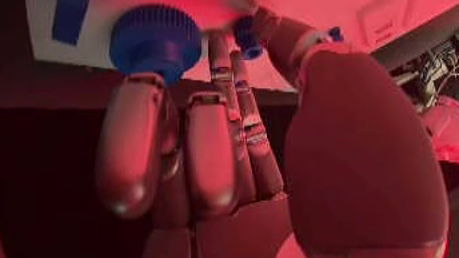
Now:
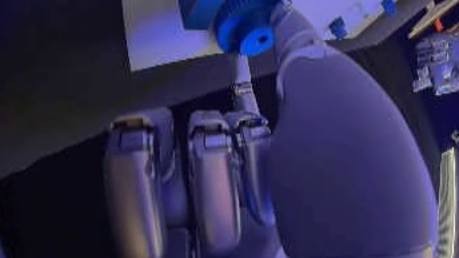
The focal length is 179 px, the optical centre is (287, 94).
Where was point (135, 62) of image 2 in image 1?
[37, 51]
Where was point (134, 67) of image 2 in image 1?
[37, 56]
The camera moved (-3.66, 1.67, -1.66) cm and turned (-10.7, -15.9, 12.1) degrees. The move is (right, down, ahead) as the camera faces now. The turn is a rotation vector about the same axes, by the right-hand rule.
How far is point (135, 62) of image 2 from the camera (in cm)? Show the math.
In image 1: (37, 51)
Lens distortion: too large to triangulate
Estimated depth: about 9.8 cm
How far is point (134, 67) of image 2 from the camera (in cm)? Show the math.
In image 1: (37, 56)
Lens distortion: too large to triangulate
Estimated depth: about 10.1 cm
